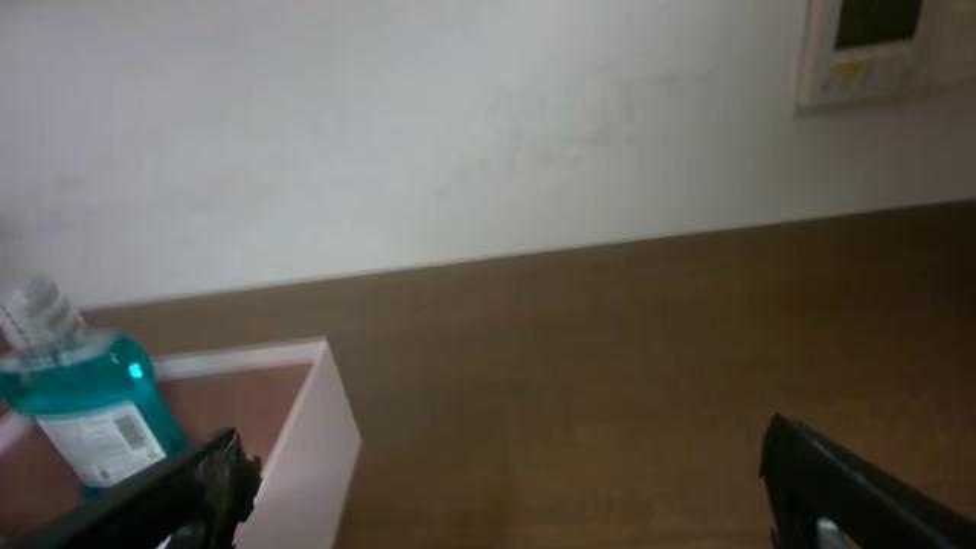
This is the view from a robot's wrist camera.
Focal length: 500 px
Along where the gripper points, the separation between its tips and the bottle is 6.0 inches.
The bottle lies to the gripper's left.
